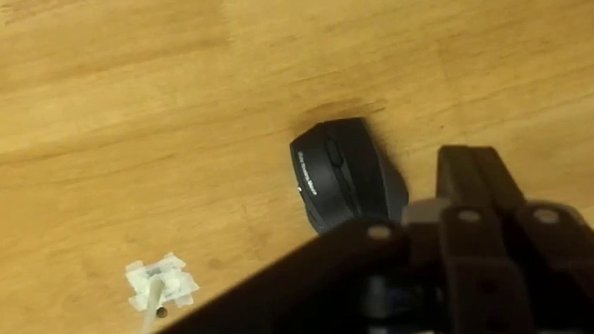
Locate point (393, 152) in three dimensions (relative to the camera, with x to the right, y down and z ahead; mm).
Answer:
(68, -10, 451)

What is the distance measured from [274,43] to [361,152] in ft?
0.302

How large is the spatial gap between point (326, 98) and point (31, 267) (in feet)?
0.786

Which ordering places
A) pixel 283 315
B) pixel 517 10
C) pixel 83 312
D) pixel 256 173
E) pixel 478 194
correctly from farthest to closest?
pixel 83 312 > pixel 256 173 > pixel 517 10 > pixel 478 194 > pixel 283 315

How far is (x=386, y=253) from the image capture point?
0.116m

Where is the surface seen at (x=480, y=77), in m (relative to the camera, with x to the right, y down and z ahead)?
(0.126, -0.061, 0.433)

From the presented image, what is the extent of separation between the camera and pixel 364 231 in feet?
0.396

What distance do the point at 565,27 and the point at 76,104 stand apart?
0.332m

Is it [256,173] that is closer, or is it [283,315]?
[283,315]

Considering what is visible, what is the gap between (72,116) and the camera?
0.438 m

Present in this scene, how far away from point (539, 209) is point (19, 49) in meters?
0.379

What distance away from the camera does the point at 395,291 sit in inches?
4.81

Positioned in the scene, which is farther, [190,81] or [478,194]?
[190,81]

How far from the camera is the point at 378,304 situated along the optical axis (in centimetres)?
12.2

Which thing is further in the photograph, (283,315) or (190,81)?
(190,81)

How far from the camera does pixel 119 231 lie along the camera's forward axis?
1.536 ft

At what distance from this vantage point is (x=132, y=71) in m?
0.428

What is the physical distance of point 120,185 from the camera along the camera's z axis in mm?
456

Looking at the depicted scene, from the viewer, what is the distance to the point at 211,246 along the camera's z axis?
1.556 ft

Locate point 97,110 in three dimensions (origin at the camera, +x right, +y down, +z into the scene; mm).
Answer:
(-131, -38, 437)

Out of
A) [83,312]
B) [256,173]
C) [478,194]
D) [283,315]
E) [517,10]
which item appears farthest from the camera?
[83,312]

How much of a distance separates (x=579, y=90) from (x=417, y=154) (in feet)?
0.402

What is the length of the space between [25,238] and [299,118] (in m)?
0.208
